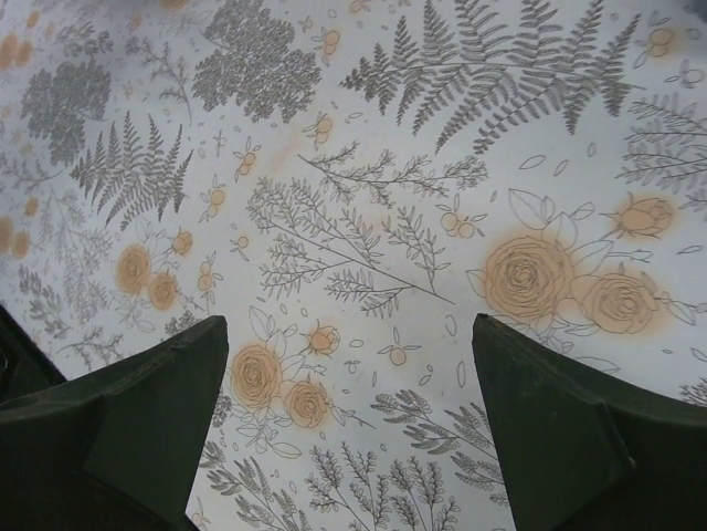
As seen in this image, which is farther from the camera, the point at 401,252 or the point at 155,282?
the point at 155,282

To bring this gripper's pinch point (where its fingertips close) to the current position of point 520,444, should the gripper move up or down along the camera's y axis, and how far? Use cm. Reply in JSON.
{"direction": "down", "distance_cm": 2.3}

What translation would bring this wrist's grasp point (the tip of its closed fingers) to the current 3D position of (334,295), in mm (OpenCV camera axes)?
(-10, -4, 107)

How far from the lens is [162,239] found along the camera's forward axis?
0.330m

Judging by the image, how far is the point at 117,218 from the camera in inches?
14.13

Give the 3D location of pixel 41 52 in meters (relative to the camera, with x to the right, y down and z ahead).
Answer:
(-0.331, -0.231, 0.455)

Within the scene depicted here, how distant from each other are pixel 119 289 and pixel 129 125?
14.1 cm

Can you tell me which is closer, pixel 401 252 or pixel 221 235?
pixel 401 252

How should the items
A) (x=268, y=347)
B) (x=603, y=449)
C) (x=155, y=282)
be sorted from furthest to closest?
(x=155, y=282)
(x=268, y=347)
(x=603, y=449)

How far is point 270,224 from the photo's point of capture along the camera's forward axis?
0.934 feet

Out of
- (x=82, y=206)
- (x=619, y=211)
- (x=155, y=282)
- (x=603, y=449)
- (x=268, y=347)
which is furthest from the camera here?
(x=82, y=206)

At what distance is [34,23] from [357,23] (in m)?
0.417

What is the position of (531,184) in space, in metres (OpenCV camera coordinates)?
(0.088, -0.043, 0.214)

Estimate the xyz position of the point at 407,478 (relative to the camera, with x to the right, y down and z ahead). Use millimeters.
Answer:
(28, 107, 223)

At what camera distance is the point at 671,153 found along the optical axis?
0.618 feet

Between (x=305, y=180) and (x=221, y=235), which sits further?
(x=221, y=235)

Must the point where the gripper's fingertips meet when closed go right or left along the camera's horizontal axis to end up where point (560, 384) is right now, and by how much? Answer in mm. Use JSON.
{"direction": "right", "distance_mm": 43}

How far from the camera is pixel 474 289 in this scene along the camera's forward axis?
0.721 ft

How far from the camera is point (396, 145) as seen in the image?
0.250m

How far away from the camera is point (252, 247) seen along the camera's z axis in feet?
0.948

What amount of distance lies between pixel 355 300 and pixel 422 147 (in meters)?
0.094

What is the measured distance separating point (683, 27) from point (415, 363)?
198 mm

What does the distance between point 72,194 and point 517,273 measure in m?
0.391

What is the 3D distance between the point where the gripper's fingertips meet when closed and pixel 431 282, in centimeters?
9.3

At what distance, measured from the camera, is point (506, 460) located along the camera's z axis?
0.380ft

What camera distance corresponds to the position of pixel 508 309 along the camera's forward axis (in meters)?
0.211

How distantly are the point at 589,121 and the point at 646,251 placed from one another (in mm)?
67
